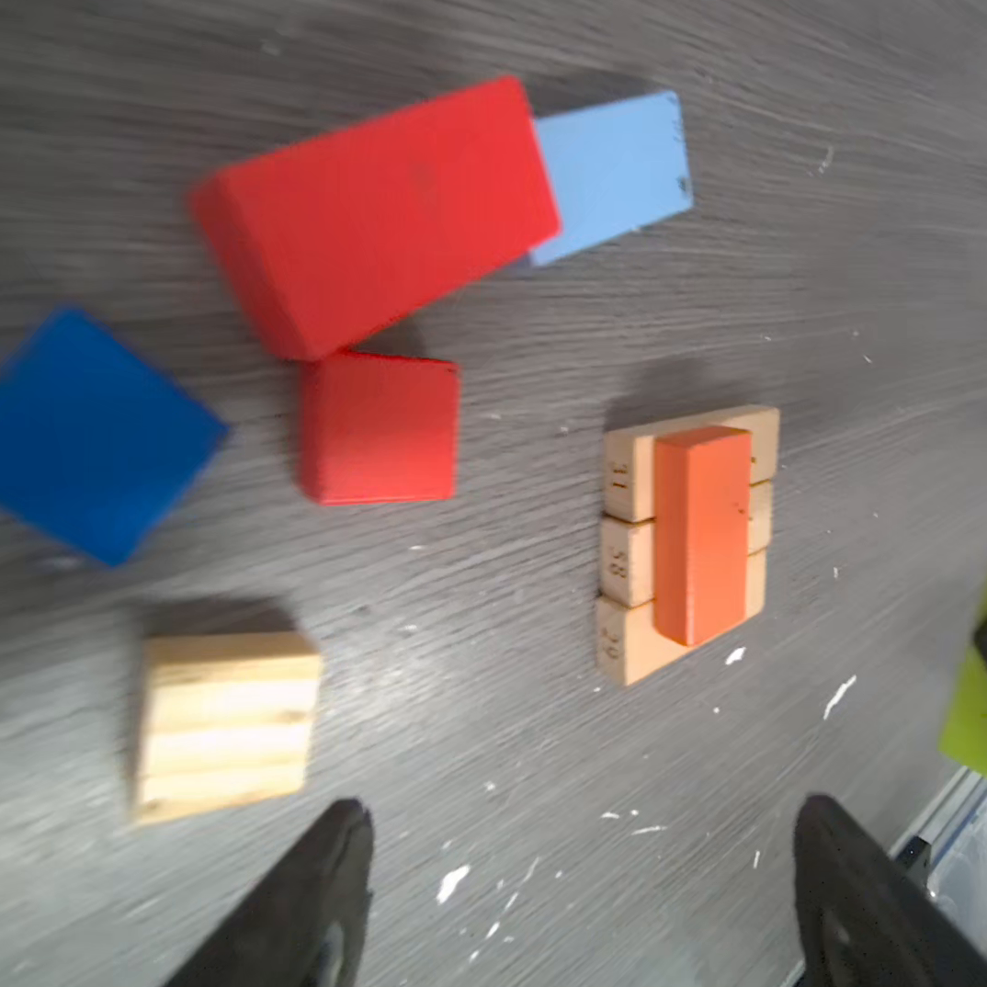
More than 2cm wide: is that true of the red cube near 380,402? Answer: yes
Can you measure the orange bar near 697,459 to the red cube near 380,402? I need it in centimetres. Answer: 9.1cm
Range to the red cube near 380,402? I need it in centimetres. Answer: 12.8cm
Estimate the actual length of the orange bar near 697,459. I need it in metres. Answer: 0.062m
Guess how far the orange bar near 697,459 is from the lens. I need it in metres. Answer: 0.177m
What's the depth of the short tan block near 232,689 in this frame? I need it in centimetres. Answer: 11.9cm
